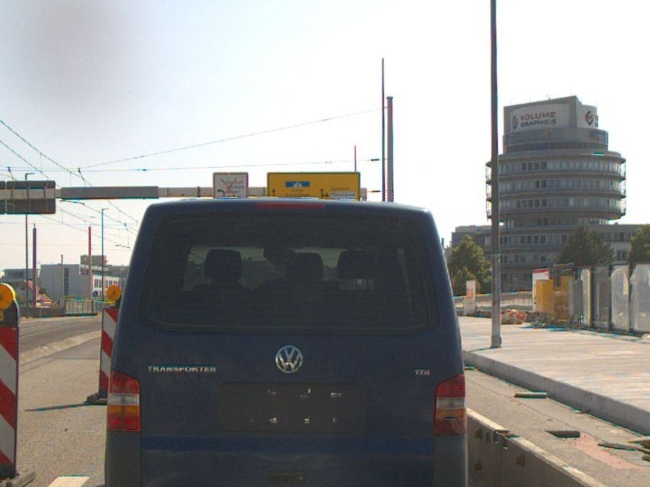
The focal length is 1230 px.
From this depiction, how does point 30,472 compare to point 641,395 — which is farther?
point 641,395

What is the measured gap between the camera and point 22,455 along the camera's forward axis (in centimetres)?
1092

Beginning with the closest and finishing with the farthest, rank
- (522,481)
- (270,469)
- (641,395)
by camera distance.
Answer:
(270,469) → (522,481) → (641,395)

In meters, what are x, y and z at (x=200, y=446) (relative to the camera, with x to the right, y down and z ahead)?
(-0.58, 0.90, 5.69)

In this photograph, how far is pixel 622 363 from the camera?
70.7 ft

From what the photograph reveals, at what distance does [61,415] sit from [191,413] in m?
8.91

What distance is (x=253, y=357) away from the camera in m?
5.73

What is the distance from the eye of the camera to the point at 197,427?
18.8 ft

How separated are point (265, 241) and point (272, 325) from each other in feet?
1.23

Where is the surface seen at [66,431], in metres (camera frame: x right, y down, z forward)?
(-2.70, 1.88, 12.78)

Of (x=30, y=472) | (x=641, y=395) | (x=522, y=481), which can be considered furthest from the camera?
(x=641, y=395)

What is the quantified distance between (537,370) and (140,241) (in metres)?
15.6

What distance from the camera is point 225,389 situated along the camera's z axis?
5735 millimetres

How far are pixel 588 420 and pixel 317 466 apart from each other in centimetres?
1046

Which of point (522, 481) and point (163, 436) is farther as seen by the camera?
point (522, 481)

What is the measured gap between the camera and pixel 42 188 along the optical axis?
7766 centimetres

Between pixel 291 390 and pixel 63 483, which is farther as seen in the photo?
pixel 63 483

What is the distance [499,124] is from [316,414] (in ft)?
76.6

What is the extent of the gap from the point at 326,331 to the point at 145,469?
3.47ft

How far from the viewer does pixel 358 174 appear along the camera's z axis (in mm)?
77084

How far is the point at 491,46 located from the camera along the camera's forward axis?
28.6 metres

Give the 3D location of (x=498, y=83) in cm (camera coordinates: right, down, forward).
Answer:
(401, -354, 2878)

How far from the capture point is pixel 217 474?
572cm
